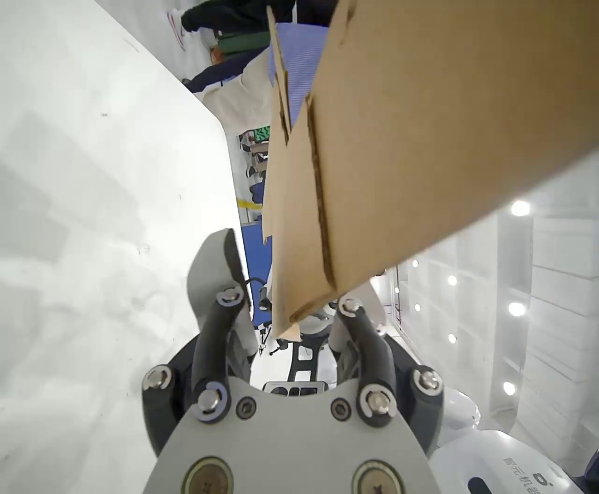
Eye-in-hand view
The distance from the camera to the spot at pixel column 504, row 327 is 441.6 centimetres.
From the viewpoint of this photo, the spot at pixel column 427, row 296 is 633.6 centimetres away.
The distance between the lens and the spot at pixel column 89, row 395 is 19.6 centimetres.
Measured from the camera, the spot at pixel column 316, row 342 is 26.5 centimetres away.
Of the spot at pixel column 82, row 335 and the spot at pixel column 188, row 168, the one in front from the camera's view is the spot at pixel column 82, row 335.
